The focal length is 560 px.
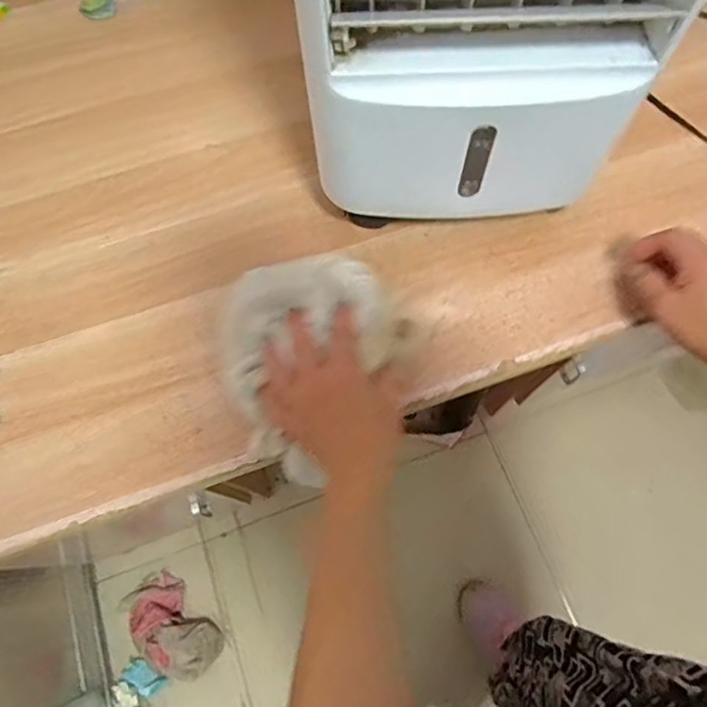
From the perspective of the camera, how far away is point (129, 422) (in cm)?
46.9

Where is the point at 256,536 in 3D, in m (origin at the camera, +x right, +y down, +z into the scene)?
(-0.192, 0.360, 1.128)

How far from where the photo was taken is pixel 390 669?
0.322m

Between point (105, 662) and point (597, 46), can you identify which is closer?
point (597, 46)

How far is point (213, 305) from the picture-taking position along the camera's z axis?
48.8 cm

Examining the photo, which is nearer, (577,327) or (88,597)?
(577,327)

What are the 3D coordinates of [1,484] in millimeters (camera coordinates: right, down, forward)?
(-280, 104, 455)

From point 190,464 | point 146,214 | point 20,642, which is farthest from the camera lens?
point 20,642

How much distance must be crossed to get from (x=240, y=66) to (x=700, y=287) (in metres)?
0.489

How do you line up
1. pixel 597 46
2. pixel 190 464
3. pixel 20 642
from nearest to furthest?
1. pixel 597 46
2. pixel 190 464
3. pixel 20 642

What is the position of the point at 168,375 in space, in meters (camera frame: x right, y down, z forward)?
(-0.156, 0.018, 0.478)

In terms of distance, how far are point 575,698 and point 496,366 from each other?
1.117ft

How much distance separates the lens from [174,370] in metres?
0.478

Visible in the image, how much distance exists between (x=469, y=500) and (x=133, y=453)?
790 millimetres

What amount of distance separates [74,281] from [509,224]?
0.405 m

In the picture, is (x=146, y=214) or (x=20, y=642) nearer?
(x=146, y=214)

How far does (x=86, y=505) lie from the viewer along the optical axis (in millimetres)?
447

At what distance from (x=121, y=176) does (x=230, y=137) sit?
112 mm

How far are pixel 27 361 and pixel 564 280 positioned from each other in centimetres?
47.6

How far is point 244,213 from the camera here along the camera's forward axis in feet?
1.732

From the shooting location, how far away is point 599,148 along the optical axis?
500 millimetres

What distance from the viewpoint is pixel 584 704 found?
52.2cm

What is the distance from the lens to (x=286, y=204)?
0.531m
